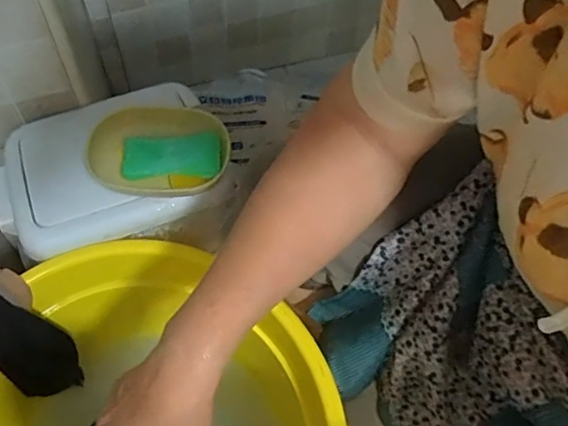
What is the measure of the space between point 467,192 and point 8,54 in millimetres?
479

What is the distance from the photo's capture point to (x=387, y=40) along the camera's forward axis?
333 mm

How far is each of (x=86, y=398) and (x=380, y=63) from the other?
0.506m

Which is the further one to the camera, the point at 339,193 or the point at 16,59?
the point at 16,59

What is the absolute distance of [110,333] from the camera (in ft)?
1.916

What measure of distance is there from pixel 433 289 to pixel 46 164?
428 mm

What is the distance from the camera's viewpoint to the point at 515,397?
1.330ft

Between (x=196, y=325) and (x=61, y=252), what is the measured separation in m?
0.251

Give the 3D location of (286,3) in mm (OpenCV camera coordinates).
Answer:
(1, -435, 1061)

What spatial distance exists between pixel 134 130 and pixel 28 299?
213 millimetres

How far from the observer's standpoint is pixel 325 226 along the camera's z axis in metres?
0.365

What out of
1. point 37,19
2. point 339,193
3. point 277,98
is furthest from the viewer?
point 277,98

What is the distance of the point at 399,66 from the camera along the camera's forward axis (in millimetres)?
325

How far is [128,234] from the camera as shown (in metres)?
0.534

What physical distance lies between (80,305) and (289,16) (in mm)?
785

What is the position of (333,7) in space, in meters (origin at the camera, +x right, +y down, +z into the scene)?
(0.100, -0.444, 1.121)

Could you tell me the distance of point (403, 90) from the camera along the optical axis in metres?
0.328

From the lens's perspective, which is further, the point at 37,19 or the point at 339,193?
the point at 37,19

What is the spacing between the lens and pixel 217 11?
39.42 inches

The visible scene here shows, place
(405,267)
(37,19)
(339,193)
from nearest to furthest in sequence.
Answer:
(339,193)
(405,267)
(37,19)

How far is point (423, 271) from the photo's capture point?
1.474 ft

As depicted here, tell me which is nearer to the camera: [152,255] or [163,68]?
[152,255]

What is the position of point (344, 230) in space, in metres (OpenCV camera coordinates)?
(0.040, 0.012, 0.374)
